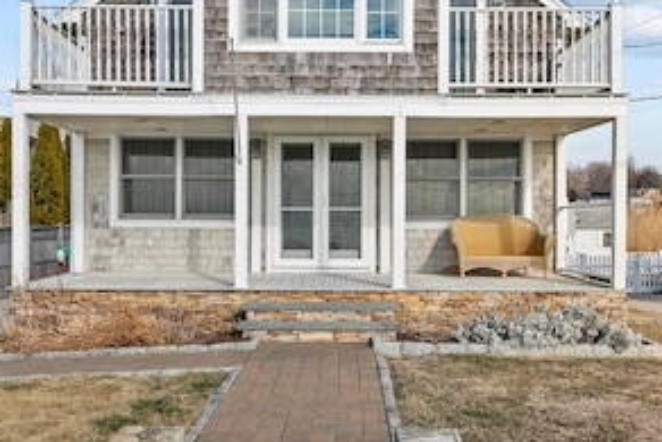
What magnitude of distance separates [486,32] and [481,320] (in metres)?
3.86

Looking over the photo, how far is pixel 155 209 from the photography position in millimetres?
12197

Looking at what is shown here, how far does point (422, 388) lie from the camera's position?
272 inches

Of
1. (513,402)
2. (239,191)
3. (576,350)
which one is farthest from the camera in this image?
(239,191)

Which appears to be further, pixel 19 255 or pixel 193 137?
pixel 193 137

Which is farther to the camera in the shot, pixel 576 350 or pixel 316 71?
pixel 316 71

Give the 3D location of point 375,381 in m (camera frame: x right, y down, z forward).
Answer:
(0.39, 1.41, 7.04)

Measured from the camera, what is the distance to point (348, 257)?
470 inches

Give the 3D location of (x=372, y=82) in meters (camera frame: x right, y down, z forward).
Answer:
(0.55, -1.82, 10.37)

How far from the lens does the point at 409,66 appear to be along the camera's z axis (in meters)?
10.3

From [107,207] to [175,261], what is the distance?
1.32m

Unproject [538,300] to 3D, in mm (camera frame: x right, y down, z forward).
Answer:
(2590, 983, 9893)

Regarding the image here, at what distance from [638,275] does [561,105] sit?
530 inches

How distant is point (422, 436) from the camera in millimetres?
4457

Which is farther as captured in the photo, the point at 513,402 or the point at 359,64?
the point at 359,64

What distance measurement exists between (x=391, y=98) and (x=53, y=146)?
20698mm

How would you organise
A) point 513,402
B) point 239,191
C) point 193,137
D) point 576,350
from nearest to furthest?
point 513,402, point 576,350, point 239,191, point 193,137

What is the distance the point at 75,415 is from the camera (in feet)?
20.0

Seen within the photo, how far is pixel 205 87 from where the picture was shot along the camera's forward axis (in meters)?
10.5

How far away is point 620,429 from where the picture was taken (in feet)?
18.5

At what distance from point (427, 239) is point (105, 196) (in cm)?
494

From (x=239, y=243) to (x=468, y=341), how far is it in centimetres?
308

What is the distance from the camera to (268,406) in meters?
6.11
